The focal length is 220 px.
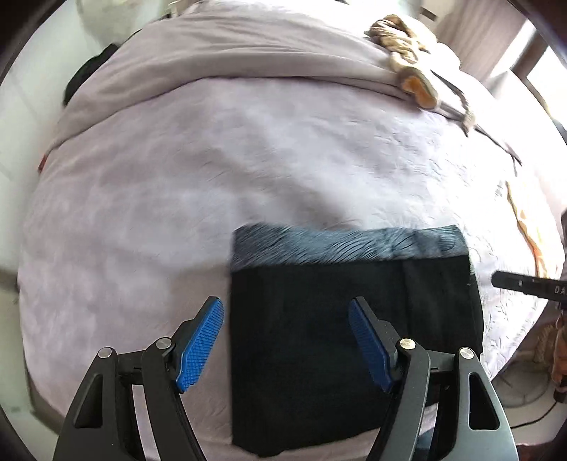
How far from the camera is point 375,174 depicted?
10.99 inches

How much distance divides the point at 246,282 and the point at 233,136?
191mm

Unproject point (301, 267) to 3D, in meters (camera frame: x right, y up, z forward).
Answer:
(0.014, -0.022, 0.175)

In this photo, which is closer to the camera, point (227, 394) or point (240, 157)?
point (227, 394)

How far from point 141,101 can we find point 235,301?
380mm

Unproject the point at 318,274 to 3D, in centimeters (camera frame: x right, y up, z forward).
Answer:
(2.8, -2.8, 17.5)

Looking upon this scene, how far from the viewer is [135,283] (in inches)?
7.61

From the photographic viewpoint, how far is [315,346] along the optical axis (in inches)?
6.04

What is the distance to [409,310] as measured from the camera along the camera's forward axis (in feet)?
0.564

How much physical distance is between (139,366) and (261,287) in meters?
0.113

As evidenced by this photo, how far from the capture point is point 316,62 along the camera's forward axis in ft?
0.980

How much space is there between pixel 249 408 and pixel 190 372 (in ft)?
0.327

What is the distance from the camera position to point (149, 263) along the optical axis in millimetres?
203

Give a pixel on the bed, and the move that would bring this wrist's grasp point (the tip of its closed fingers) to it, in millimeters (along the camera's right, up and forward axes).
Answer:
(177, 184), offset (-125, 100, 102)

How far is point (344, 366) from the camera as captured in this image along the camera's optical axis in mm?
148

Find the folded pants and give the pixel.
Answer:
(354, 337)

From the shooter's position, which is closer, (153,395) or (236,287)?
(153,395)

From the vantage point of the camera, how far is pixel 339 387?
14.0cm
